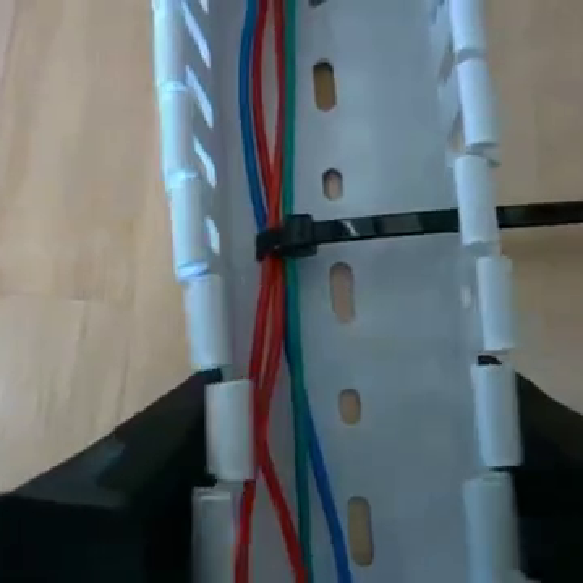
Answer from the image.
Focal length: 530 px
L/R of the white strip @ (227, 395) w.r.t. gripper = left
